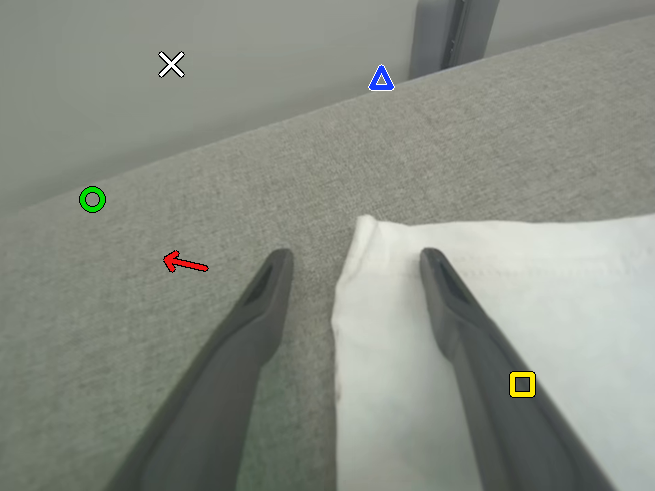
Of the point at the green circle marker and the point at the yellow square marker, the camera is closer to the point at the yellow square marker.
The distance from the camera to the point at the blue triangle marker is 42 centimeters.
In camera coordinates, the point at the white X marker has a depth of 36 centimeters.
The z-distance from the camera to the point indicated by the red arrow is 11 centimeters.
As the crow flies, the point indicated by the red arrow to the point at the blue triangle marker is 40 centimeters.
